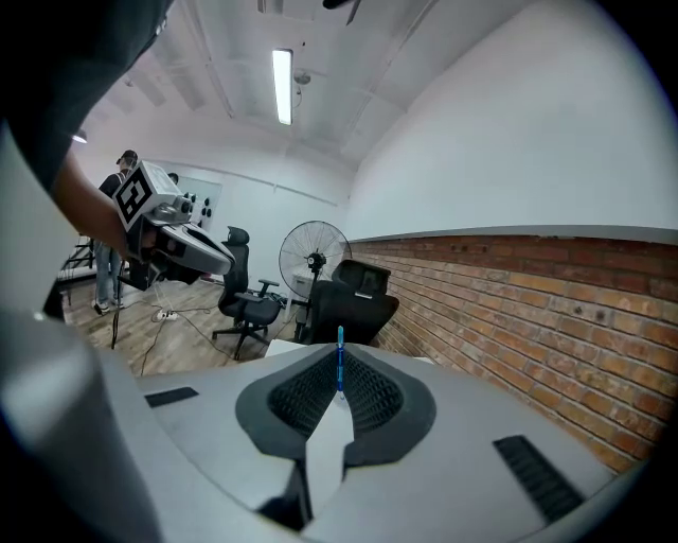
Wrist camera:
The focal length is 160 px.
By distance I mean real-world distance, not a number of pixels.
Next, the distance between the spot at pixel (480, 259) and the spot at pixel (348, 217). They're about 2.38 m apart.
Next, the distance between the spot at pixel (325, 260) and the spot at pixel (219, 342). They're about 1.42 m apart.
Next, the distance between the spot at pixel (233, 134) and the spot at pixel (430, 343). They're about 4.42 m apart.
Let me know the depth of the spot at pixel (233, 134). Roughly 2.32 m.
Please report the distance between the lens and the spot at pixel (480, 259). The camera is 0.63 m from the spot at pixel (480, 259).
